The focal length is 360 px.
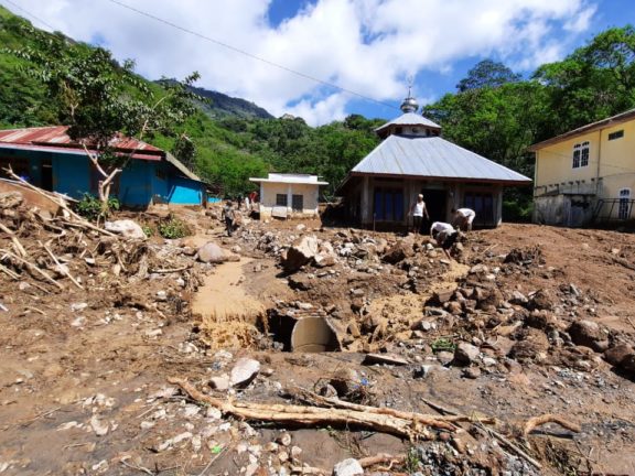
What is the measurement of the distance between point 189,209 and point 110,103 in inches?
325

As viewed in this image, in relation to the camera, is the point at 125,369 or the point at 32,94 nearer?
the point at 125,369

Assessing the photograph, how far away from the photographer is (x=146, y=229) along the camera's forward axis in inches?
541

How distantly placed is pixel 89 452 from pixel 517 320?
6.43 meters

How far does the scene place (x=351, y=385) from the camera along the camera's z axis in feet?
14.7

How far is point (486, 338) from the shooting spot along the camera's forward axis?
5885 mm

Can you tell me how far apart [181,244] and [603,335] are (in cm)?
1255

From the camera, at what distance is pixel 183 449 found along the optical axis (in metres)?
3.55

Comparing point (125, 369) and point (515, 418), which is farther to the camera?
point (125, 369)

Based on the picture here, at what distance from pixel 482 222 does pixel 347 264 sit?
28.2 ft

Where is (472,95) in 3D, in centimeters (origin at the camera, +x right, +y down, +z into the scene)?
(1493, -1367, 3364)

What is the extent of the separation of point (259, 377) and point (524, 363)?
12.4ft

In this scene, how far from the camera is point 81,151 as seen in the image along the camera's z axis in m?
15.9

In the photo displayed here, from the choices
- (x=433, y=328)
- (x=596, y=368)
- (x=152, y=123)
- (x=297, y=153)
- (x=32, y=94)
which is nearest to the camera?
(x=596, y=368)

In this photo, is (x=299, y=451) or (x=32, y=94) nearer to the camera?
(x=299, y=451)

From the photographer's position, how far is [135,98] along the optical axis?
14.8m

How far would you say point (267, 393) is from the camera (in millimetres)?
4648

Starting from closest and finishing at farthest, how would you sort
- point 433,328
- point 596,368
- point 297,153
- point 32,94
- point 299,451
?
point 299,451
point 596,368
point 433,328
point 32,94
point 297,153

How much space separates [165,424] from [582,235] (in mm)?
14892

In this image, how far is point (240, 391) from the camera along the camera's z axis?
466cm

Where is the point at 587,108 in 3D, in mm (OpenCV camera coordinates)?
(19005, -9119, 23939)

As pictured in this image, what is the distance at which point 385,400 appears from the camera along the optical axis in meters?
4.39

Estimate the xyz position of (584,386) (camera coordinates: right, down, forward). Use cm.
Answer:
(347, 192, 441)
